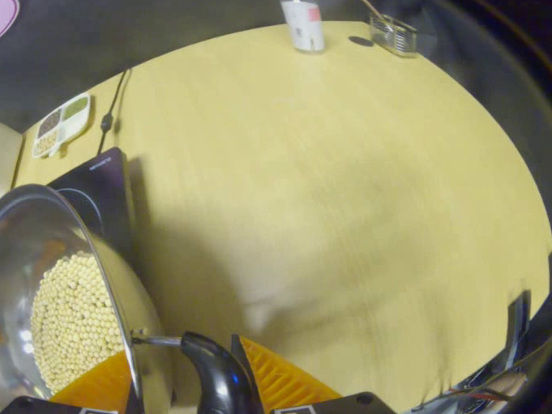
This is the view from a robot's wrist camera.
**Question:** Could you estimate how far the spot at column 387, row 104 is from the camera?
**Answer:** 348 millimetres.

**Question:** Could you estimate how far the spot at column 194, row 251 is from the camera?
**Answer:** 274 millimetres.

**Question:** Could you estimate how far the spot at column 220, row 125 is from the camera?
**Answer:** 350 millimetres.

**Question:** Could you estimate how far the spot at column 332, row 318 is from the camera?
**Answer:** 235 millimetres.

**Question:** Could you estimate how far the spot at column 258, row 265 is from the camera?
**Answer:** 263 millimetres.

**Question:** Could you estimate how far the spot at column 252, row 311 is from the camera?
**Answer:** 242 millimetres.

